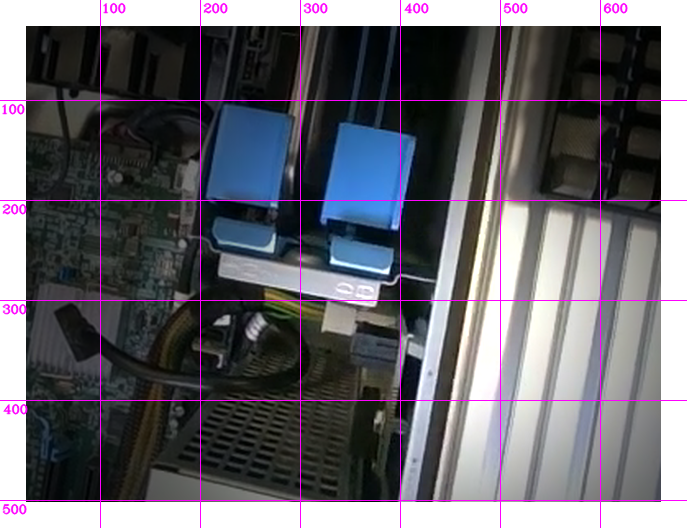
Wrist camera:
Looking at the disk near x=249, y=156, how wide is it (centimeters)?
Somewhere near 2.1 centimeters.
